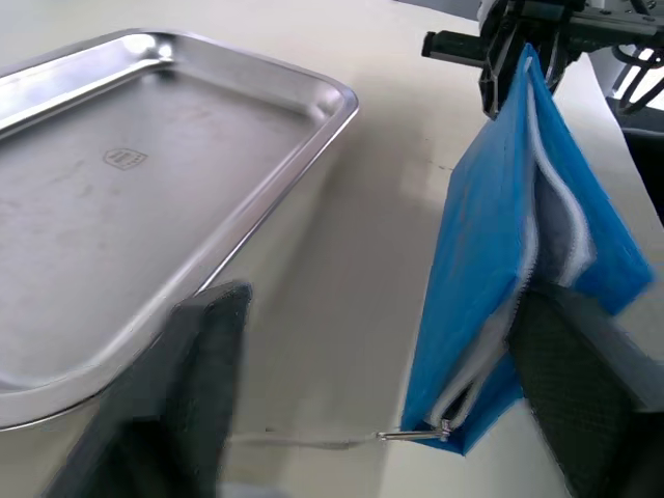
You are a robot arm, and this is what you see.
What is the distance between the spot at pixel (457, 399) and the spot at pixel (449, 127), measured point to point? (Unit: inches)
Around 11.7 in.
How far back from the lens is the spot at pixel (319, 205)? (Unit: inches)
Around 10.2 in.
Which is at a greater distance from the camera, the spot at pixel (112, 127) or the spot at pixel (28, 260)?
The spot at pixel (112, 127).
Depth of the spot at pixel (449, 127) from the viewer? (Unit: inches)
Around 13.7 in.
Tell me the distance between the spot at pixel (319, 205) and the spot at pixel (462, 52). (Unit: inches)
Around 5.0 in.
